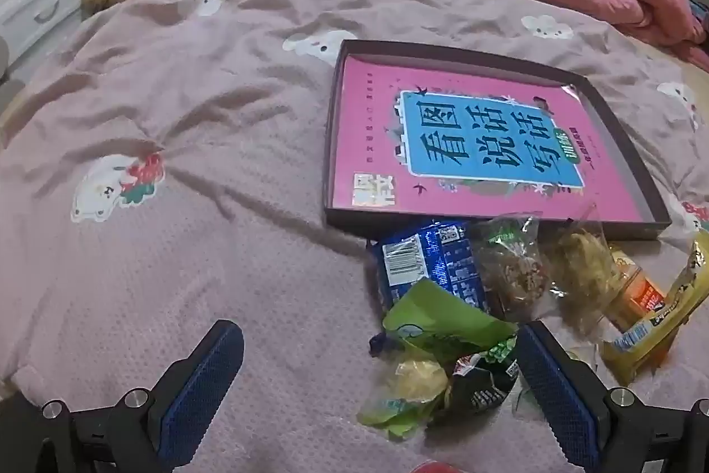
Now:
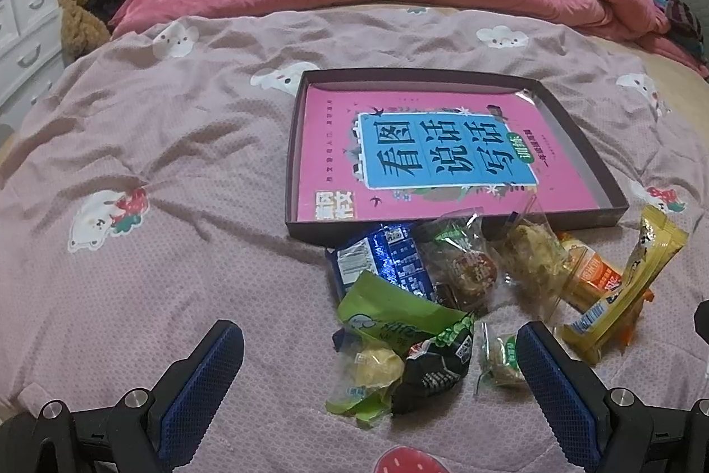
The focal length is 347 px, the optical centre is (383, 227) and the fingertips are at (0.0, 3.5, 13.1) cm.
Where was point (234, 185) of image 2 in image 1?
[263, 158]
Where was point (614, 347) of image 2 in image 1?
[647, 368]
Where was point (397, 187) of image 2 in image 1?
[442, 175]
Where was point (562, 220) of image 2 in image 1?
[608, 230]
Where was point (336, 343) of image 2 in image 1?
[373, 348]
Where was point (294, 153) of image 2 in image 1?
[332, 128]
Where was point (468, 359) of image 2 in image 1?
[516, 376]
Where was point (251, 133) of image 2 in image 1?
[283, 102]
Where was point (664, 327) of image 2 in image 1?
[692, 350]
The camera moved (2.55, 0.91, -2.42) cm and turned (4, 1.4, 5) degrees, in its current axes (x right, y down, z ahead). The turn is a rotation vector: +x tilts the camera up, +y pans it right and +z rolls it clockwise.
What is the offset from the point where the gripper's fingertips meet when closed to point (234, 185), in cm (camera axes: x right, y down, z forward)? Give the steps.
Same point in image 1: (263, 158)
Lens distortion: too large to triangulate
Estimated depth ≈ 28.3 cm
Right of the camera ≈ -13.0 cm
Down from the camera ≈ -3.6 cm
From the fingertips = (right, down, depth) − fingertips = (-13.0, -3.6, 28.3) − (0.0, 3.5, 13.1) = (-13.0, -7.1, 15.2) cm
Between the fingers? no
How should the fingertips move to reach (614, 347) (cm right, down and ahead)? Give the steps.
Same point in image 1: (647, 368)
Lens distortion: too large to triangulate
Estimated depth ≈ 20.8 cm
Right of the camera ≈ 17.5 cm
Down from the camera ≈ 9.1 cm
From the fingertips = (right, down, depth) − fingertips = (17.5, 9.1, 20.8) − (0.0, 3.5, 13.1) = (17.5, 5.6, 7.7) cm
Between the fingers? no
